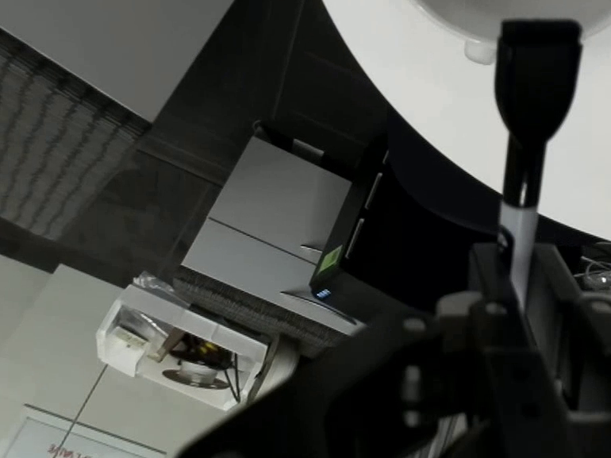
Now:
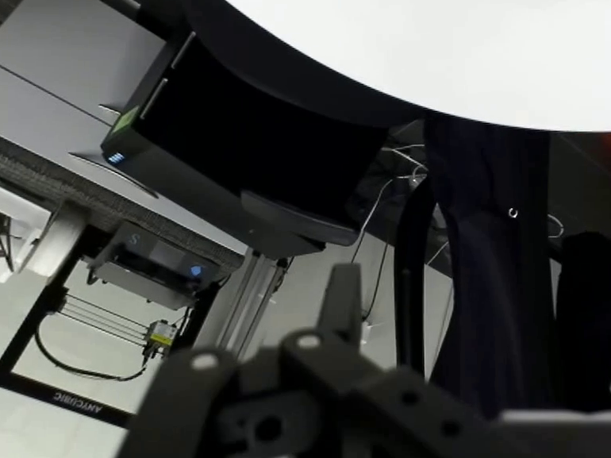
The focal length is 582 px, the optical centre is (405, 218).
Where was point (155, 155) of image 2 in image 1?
[360, 289]
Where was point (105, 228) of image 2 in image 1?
[312, 356]
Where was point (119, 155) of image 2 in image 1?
[326, 291]
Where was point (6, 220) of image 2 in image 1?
[233, 356]
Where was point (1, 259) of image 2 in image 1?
[227, 390]
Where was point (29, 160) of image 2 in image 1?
[251, 302]
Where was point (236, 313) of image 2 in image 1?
hidden
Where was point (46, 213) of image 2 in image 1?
[263, 347]
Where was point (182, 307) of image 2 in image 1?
hidden
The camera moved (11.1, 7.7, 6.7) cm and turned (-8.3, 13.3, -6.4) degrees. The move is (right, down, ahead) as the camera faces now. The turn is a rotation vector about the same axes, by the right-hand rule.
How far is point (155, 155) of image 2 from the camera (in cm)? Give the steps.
In image 1: (360, 289)
Lens distortion: small
Without the rotation = (360, 289) rotated by (8.3, -13.3, 6.4) degrees = (217, 192)
Disparity in x = 217 - 155 = 62 px
Pixels from centre = 217 - 405 = -188 px
Depth = (focal length × move right - pixels from centre × move ahead) / disparity = (582 × 11.1 - (-188) × 6.7) / 62 = (6460.2 - (-1259.6)) / 62 = 7719.8 / 62 = 124.5 cm
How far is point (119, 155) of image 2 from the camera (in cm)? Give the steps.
In image 1: (326, 291)
Lens distortion: small
Without the rotation = (326, 291) rotated by (8.3, -13.3, 6.4) degrees = (179, 190)
Disparity in x = 179 - 119 = 60 px
Pixels from centre = 179 - 405 = -226 px
Depth = (focal length × move right - pixels from centre × move ahead) / disparity = (582 × 11.1 - (-226) × 6.7) / 60 = (6460.2 - (-1514.2)) / 60 = 7974.4 / 60 = 132.9 cm
